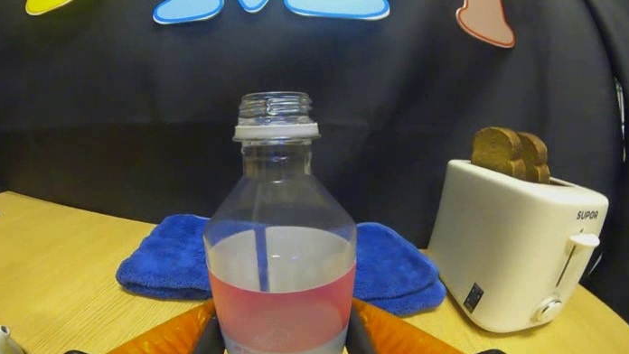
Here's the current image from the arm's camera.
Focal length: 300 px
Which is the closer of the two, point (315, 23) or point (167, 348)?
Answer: point (167, 348)
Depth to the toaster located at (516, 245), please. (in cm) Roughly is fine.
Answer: 19
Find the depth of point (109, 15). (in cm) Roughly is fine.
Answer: 31
